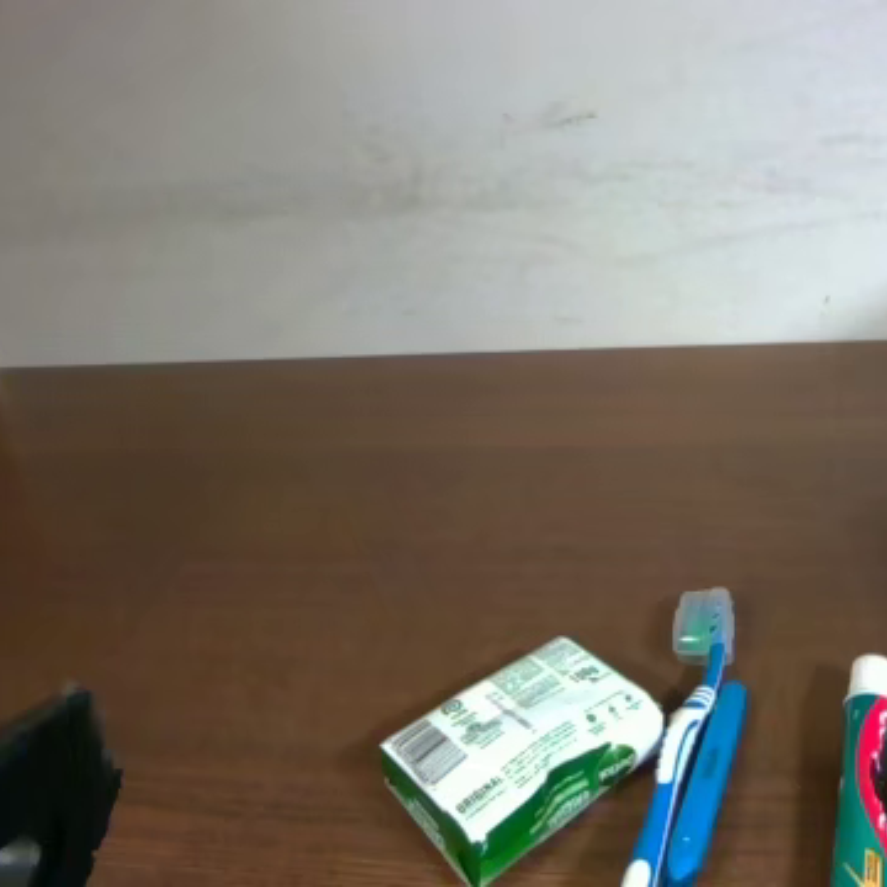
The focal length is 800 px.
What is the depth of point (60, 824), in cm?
8.5
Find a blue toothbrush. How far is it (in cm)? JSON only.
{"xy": [705, 614], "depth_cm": 33.4}
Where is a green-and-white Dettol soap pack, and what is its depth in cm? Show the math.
Position in the image: (513, 755)
Opposite edges: (421, 824), (616, 673)
Size in pixels = sqrt((616 - 421)^2 + (824 - 673)^2) = 247 px
True size: about 8.4 cm
Depth = focal length * true size / size in pixels = 800 * 8.4 / 247 = 27.2 cm
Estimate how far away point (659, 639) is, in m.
0.345
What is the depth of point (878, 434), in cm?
47.8
